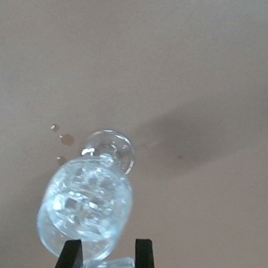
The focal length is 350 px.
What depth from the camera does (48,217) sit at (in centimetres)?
28.6

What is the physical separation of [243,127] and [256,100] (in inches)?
1.47

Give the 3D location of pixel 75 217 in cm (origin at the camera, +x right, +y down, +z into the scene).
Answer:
(-4.9, 7.0, 29.1)

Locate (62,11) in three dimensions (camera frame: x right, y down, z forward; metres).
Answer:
(-0.087, -0.149, 0.419)

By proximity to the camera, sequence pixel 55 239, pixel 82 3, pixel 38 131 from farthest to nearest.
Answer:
pixel 38 131 → pixel 82 3 → pixel 55 239

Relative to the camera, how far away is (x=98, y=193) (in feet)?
0.990

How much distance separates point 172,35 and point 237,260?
0.316 meters

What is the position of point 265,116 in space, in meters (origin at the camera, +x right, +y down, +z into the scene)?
(0.165, -0.022, 0.437)

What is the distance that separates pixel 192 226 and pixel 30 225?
0.225 m

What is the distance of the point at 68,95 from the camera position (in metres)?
0.442

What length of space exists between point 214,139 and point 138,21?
6.90 inches

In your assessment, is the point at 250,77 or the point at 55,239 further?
the point at 250,77

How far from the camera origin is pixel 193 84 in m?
0.432

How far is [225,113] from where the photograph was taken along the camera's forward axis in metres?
0.439

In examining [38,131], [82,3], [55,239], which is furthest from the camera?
[38,131]

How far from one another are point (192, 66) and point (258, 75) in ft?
0.265

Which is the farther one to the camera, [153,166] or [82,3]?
[153,166]

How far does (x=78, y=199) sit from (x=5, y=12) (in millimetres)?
265

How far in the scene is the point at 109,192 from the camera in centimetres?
30.6

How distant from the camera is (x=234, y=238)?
476 mm

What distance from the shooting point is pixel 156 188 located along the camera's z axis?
1.525 feet

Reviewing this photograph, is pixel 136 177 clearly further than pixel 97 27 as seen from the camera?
Yes

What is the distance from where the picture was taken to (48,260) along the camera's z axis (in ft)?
1.629
